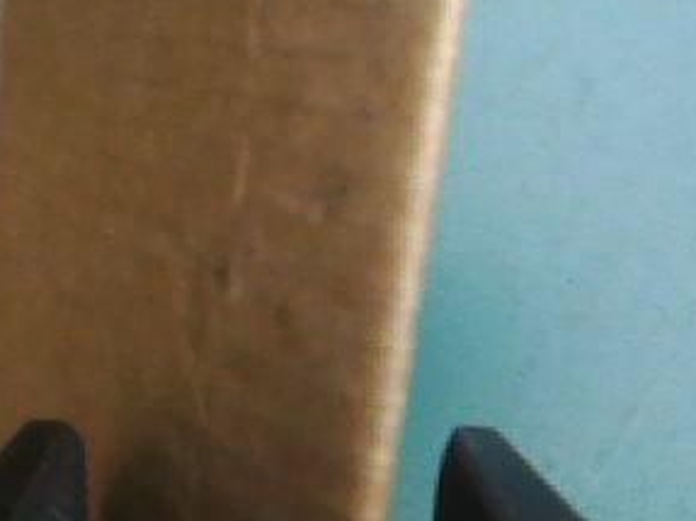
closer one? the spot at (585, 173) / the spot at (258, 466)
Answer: spot at (258, 466)
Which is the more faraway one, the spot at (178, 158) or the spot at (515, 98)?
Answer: spot at (515, 98)
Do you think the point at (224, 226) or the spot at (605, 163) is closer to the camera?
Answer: point at (224, 226)
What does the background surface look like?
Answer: A plain blue-green surface with small specks
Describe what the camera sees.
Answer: A brown, scuffed object that looks like cardboard fills the left side of the view, with a pale edge running down its right side. To the right is a plain blue-green surface, and two dark gripper fingertips poke in at the bottom.
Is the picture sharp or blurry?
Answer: The picture is blurry, with soft edges and little fine detail.
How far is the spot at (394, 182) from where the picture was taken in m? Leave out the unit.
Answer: 0.088
